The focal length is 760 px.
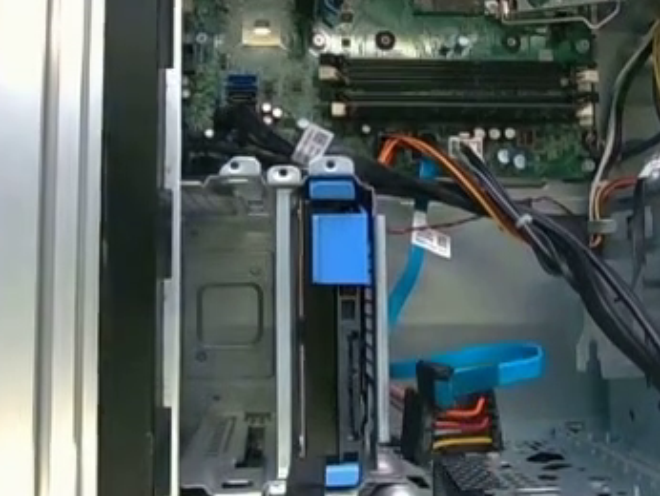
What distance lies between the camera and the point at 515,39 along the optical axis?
0.439 metres

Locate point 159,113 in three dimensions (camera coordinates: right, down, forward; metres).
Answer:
(-0.061, -0.048, 0.267)

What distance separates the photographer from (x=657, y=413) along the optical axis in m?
0.390

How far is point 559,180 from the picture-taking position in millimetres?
446

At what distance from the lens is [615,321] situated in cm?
32.8

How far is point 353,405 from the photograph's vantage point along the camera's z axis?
28.8 cm

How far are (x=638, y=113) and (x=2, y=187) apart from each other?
37.8 cm

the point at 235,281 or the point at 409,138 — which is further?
the point at 235,281

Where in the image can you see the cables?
(531, 239)

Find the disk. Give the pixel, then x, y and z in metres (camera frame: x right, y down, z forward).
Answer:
[334,279], at (0.002, 0.011, 0.284)

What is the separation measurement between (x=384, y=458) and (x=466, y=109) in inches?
7.91

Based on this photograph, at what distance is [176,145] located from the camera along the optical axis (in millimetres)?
272

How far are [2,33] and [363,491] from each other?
333mm

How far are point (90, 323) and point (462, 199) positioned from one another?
219 mm

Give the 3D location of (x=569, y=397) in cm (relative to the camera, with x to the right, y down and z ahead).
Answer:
(14.1, 8.8, 44.8)

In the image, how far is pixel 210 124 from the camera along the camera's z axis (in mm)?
420

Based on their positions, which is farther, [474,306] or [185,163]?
[474,306]

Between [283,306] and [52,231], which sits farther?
[52,231]

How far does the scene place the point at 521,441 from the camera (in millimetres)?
432
